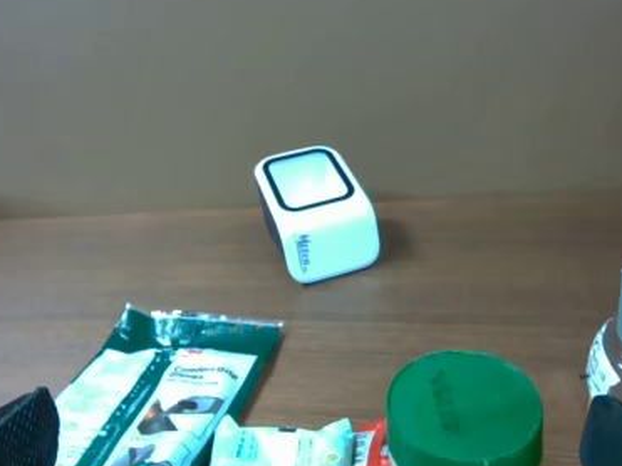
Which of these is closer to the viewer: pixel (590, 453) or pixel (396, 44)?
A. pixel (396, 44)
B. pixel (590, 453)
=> B
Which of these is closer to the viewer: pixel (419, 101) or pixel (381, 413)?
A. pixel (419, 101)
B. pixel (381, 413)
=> B
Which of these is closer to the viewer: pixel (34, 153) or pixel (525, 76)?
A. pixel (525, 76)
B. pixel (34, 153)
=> A
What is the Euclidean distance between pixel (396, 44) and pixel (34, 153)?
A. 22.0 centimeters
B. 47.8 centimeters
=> B
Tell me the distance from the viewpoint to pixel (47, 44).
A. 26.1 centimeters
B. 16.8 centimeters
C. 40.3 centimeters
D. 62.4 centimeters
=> D
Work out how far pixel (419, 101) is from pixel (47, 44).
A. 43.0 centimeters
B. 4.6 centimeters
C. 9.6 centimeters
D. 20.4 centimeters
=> A
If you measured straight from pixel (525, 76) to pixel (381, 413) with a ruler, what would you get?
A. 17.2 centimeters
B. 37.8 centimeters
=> B
